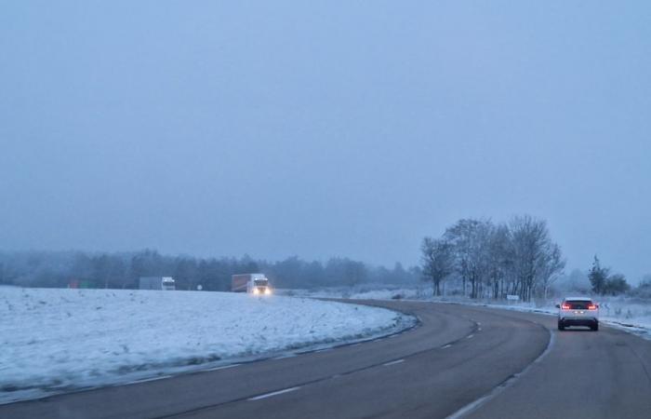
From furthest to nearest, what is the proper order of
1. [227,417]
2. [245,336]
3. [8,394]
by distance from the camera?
[245,336], [8,394], [227,417]

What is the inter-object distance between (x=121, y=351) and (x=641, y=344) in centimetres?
1882

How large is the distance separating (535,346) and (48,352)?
16197 mm

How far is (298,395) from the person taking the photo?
14859mm

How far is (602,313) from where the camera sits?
61.2 metres

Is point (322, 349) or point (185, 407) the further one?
point (322, 349)

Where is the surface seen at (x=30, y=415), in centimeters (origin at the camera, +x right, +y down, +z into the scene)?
(-441, 308, 1222)

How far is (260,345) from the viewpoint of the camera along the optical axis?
85.6 ft

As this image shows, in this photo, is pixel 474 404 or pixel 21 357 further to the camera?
pixel 21 357

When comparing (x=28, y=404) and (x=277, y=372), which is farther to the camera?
(x=277, y=372)

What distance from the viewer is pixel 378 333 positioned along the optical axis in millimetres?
35000

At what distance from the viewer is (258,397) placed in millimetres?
14500

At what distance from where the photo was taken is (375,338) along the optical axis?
31859 mm

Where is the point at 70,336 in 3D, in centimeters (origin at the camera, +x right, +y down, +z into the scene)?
(-864, 429, 2767)

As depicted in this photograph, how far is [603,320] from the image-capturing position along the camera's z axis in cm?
5134

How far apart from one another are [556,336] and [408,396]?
2158 cm

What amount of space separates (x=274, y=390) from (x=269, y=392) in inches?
11.9

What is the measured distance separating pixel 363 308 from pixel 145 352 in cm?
3971

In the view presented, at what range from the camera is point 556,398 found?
1480 cm

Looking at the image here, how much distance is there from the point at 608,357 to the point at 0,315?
26.7 metres

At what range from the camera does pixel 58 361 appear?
19516 mm

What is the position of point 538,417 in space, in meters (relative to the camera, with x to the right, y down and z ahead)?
(3.28, 3.19, 12.57)

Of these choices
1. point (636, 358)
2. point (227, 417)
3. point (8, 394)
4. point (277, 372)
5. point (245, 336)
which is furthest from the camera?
point (245, 336)
